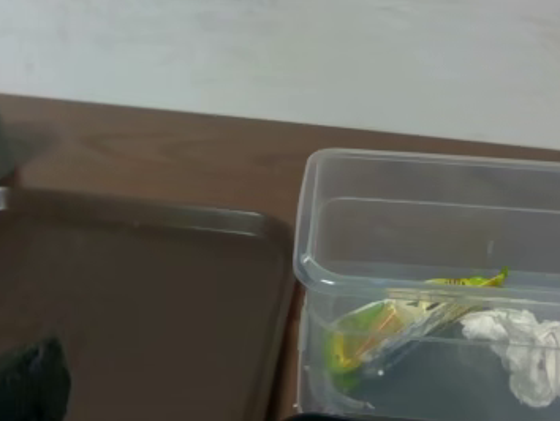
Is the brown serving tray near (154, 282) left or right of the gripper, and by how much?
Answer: 11.6 cm left
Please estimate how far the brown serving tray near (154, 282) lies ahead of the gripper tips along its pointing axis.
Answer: 23.5 cm
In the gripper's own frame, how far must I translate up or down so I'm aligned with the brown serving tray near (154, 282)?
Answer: 13.9 cm down
